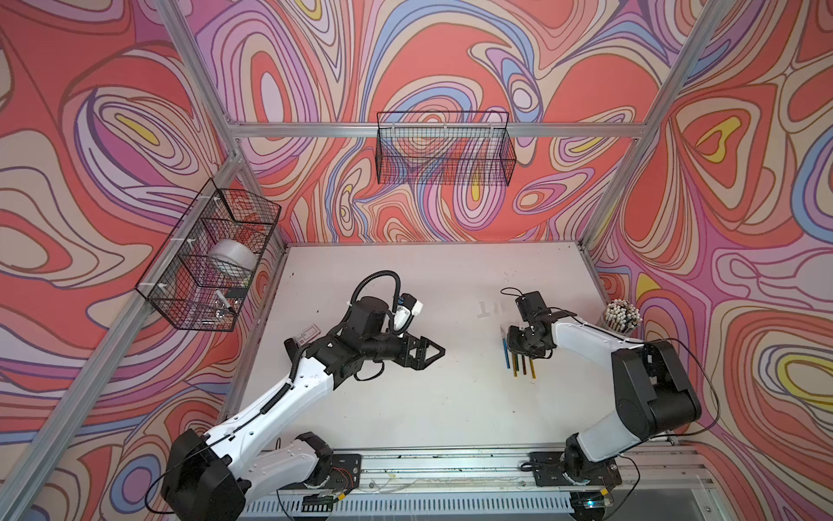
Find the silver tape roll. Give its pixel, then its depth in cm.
(237, 259), 73.9 cm
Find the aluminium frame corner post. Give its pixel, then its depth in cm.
(280, 241), 122.3 cm
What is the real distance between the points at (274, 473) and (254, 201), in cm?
65.1
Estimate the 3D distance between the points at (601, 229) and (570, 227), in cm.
10.3
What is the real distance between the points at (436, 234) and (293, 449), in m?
0.856
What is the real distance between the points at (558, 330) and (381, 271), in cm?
38.0
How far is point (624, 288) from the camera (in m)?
1.035
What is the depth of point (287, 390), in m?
0.480
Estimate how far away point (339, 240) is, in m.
1.256
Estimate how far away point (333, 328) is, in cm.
60.3
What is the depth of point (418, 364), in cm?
63.3
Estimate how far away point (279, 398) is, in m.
0.464
